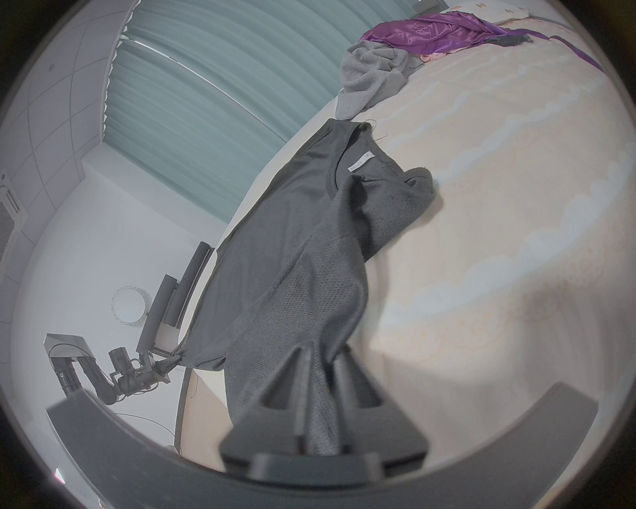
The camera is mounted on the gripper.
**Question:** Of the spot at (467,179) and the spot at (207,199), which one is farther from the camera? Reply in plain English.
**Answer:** The spot at (207,199) lies farther out.

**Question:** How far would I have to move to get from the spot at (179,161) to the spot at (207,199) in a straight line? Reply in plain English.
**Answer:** They're about 658 mm apart.

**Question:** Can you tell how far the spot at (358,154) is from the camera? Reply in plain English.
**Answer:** The camera is 186 mm from the spot at (358,154).

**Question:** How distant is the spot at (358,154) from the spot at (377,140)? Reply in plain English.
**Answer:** Around 30 mm.

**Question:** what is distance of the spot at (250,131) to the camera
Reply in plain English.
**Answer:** Depth: 1378 mm.

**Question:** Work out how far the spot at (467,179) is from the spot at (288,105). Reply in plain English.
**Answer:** Estimated: 1674 mm.

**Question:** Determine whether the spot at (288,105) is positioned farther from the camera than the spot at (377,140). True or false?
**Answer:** true

